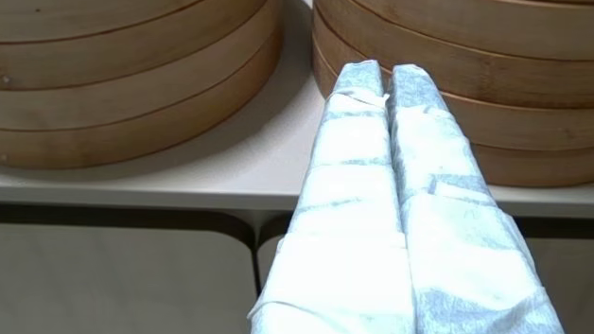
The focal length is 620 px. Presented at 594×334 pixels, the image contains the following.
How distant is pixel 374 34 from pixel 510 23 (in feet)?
0.25

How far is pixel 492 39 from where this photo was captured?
289 millimetres

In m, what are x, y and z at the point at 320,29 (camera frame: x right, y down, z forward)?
(0.015, -0.085, 0.375)

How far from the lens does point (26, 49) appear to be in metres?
0.31

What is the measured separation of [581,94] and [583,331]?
0.21m

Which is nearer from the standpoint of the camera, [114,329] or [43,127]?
[43,127]

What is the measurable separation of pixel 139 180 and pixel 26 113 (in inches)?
2.74

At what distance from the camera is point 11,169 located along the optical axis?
0.36 metres

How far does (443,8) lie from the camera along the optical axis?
0.946 feet

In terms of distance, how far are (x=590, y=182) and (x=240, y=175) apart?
20.2 cm

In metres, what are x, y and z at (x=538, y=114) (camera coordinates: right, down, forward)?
(0.125, -0.028, 0.312)

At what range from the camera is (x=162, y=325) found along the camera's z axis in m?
0.45

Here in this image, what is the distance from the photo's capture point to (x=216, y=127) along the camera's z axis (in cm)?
38.1

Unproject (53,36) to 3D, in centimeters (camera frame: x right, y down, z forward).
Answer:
(-11.9, -6.5, 30.3)

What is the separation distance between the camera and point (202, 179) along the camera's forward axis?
0.36m

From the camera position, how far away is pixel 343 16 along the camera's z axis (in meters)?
0.34

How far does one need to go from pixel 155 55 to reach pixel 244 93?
0.240 ft

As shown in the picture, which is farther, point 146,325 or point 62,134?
point 146,325

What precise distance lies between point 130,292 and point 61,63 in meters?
0.17

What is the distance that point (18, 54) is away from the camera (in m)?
0.31
